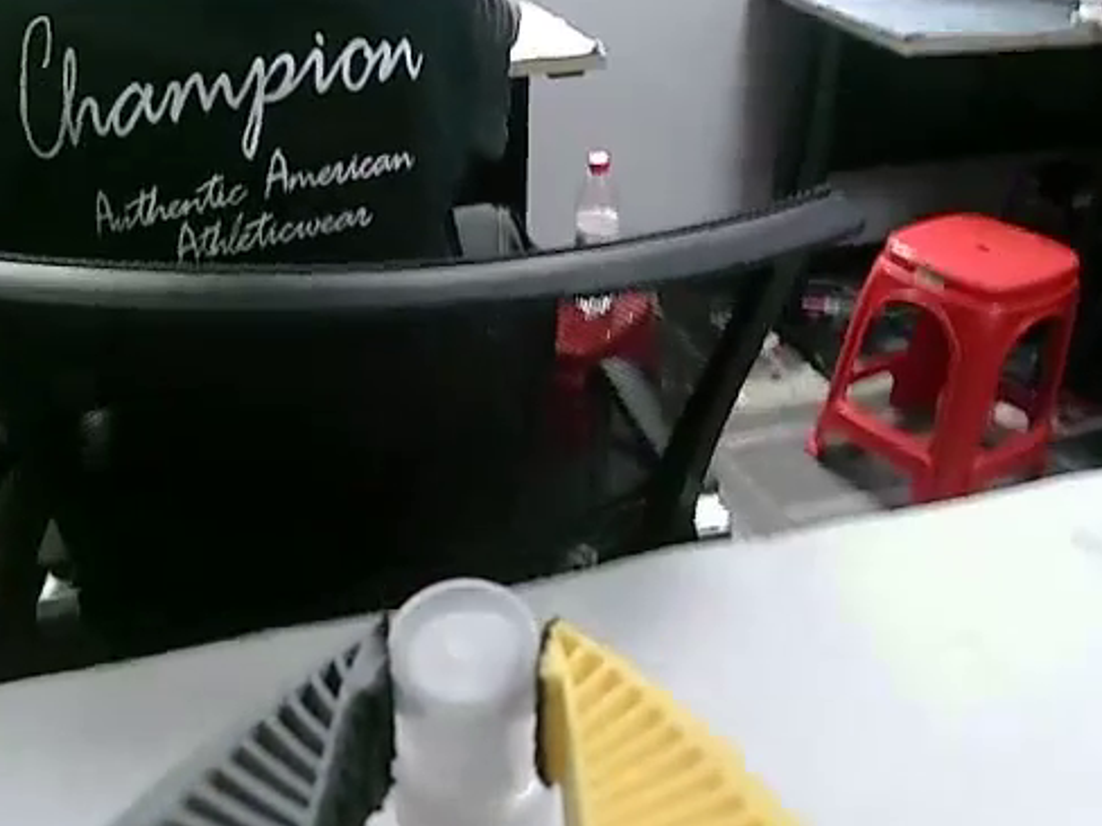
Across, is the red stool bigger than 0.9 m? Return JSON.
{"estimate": false}

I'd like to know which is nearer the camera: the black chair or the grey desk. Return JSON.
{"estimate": "black chair"}

